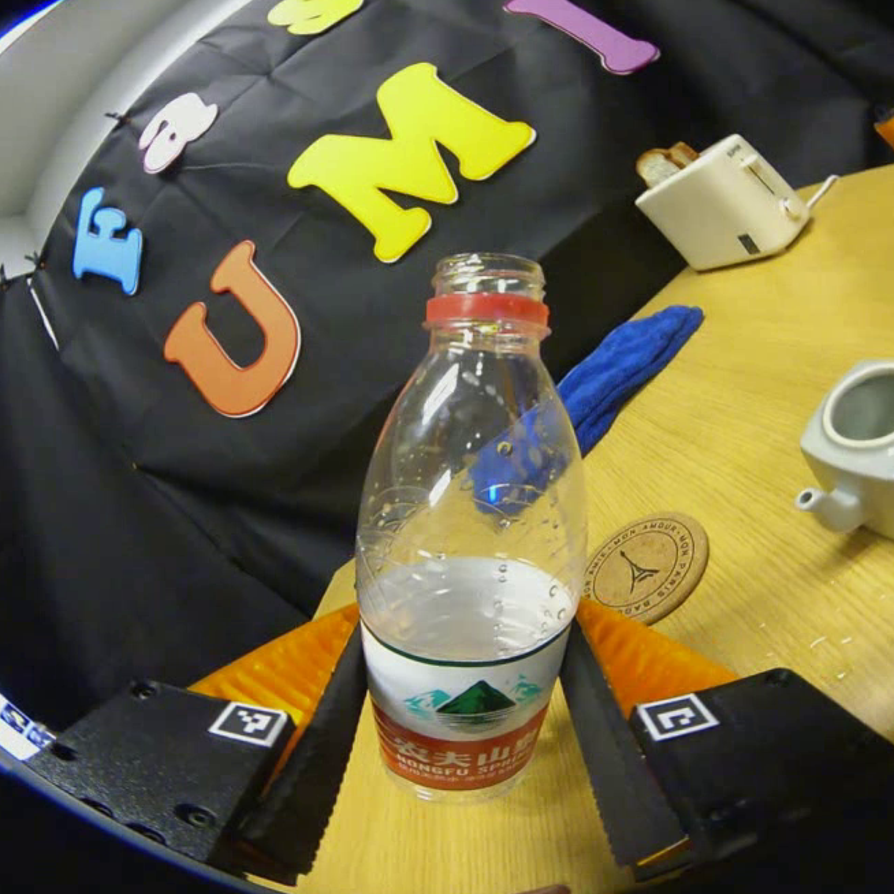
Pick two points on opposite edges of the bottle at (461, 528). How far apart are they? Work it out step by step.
True span ≈ 5.4 cm
Endpoints: (358, 528), (585, 528)
Span in the image = 585 - 358 = 227 px
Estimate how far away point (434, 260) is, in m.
0.581
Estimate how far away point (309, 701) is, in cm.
7.6
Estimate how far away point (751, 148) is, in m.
0.326
